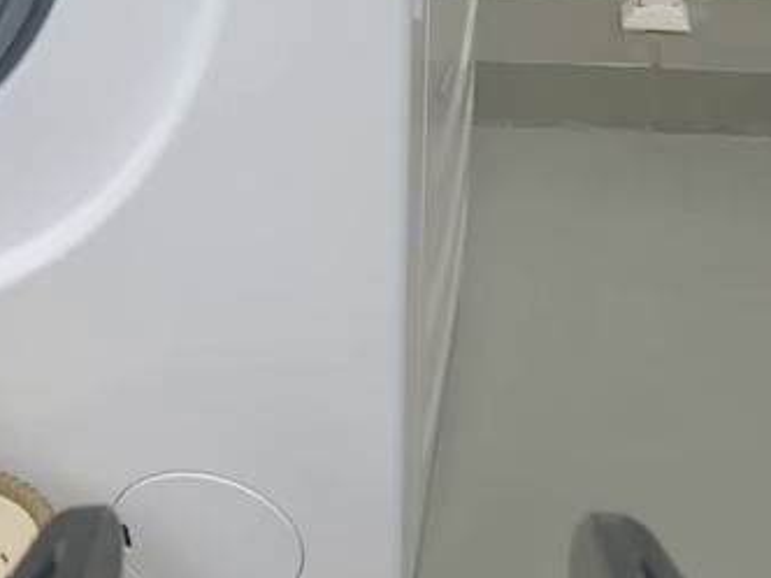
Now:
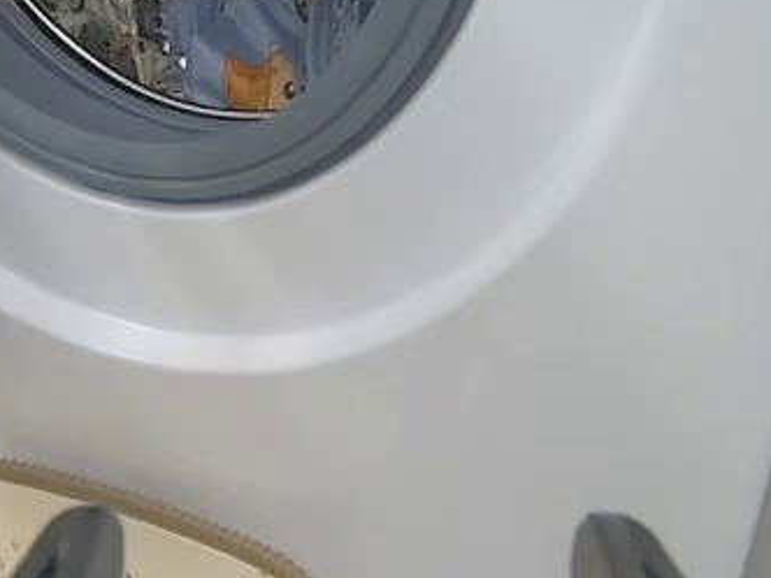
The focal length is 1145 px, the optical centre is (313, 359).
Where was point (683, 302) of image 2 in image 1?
[299, 178]
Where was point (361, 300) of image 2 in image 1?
[30, 224]
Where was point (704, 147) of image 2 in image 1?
[287, 38]
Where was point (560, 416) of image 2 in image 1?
[221, 299]
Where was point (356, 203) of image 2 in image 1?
[8, 133]
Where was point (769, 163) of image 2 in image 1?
[341, 45]
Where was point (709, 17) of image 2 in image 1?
out of view
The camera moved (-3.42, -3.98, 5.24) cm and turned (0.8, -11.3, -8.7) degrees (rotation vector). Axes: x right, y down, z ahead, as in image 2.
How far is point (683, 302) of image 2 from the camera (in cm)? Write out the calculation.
In image 1: (299, 178)
Lens distortion: small
With the camera's turn undone = (299, 178) rotated by (-0.8, 11.3, 8.7) degrees = (553, 208)
Disparity in x = 553 - 683 = -130 px
Pixels from centre = 553 - 313 = 240 px
Depth = (focal length × move right - pixels from centre × move ahead) / disparity = (1145 × (-3.42) - 240 × 5.24) / (-130) = (-3915.9 - 1257.6) / (-130) = -5173.5 / (-130) = 39.8 cm
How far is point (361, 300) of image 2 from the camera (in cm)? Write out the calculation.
In image 1: (30, 224)
Lens distortion: small
With the camera's turn undone = (30, 224) rotated by (-0.8, 11.3, 8.7) degrees = (282, 220)
Disparity in y = 220 - 300 = -80 px
Pixels from centre = 220 - 359 = -139 px
Depth = (focal length × move down - pixels from centre × move ahead) / disparity = (1145 × (-3.98) - (-139) × 5.24) / (-80) = (-4557.1 - (-728.36)) / (-80) = -3828.74 / (-80) = 47.9 cm
